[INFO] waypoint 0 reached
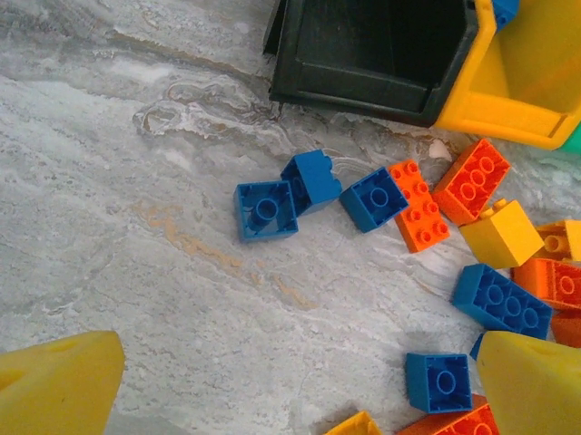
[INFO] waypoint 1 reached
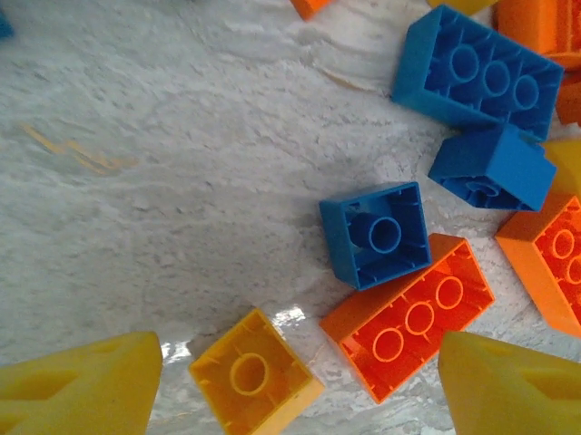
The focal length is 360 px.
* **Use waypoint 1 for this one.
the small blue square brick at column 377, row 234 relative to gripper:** 2.9 cm to the right, then 0.9 cm up, then 4.8 cm forward
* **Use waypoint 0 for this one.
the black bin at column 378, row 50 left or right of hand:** Right
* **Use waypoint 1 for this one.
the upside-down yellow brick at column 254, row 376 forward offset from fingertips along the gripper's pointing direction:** 1.7 cm
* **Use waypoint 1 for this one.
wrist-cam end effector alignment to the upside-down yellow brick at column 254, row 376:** 1.5 cm to the left, then 3.0 cm down
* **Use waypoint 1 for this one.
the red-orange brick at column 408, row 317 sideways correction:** 4.3 cm to the right
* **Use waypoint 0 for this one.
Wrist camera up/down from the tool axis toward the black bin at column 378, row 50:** Up
